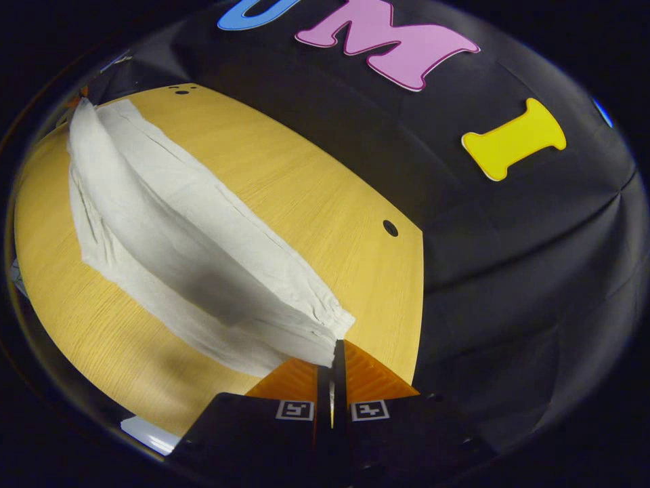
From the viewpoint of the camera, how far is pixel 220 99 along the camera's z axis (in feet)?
1.76

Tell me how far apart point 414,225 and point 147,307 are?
0.72 meters

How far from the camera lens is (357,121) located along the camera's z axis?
0.49m

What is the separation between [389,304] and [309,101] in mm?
619

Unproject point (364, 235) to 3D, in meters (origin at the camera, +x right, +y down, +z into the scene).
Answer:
(0.088, -0.021, 0.477)

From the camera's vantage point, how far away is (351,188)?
57.8cm

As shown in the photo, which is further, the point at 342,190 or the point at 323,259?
the point at 342,190

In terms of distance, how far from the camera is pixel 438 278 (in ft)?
2.24

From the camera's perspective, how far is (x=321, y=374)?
0.309 feet

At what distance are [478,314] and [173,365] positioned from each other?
0.78 metres

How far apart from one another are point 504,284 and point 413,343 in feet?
1.50

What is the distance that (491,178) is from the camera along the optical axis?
0.43 meters

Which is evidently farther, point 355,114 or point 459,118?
point 355,114

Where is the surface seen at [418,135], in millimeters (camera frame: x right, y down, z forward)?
(235, -316, 453)

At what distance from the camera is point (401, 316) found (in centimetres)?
38.8

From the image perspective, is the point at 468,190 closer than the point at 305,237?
No

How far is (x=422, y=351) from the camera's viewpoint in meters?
0.60
